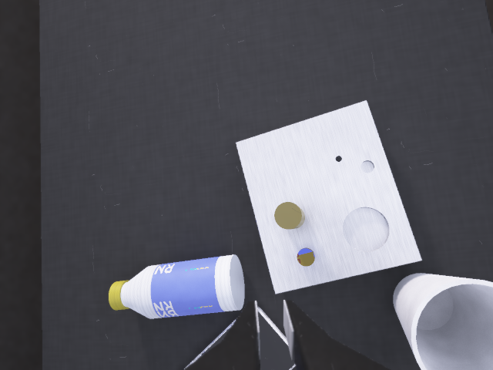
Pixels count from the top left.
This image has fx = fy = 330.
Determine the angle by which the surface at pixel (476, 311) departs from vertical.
6°
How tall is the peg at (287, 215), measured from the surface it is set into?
2 inches
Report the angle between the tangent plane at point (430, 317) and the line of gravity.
90°
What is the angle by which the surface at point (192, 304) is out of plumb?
61°
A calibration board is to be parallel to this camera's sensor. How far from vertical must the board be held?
75°
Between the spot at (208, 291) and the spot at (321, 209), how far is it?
5 inches
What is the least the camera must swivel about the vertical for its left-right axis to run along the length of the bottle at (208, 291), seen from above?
8°
